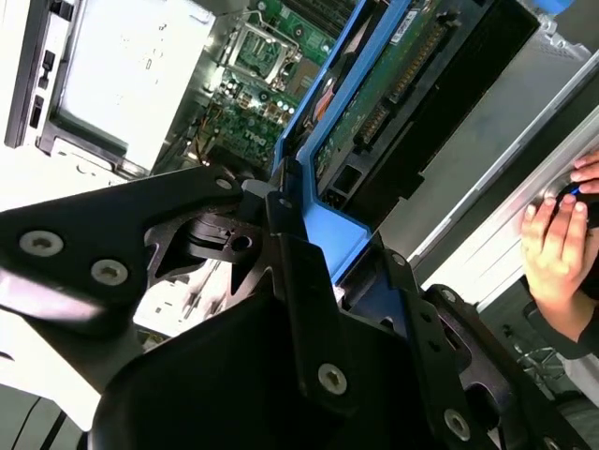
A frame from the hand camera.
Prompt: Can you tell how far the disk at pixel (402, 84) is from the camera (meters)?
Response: 0.122 meters.

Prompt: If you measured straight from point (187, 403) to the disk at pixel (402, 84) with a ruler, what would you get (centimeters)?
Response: 11.1 centimeters.

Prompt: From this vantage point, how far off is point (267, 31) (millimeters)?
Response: 367 millimeters.

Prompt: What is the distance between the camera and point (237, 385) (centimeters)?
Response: 6.4 centimeters.

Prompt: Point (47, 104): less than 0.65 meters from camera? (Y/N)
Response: Y.

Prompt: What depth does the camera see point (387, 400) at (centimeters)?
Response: 7.4 centimeters.

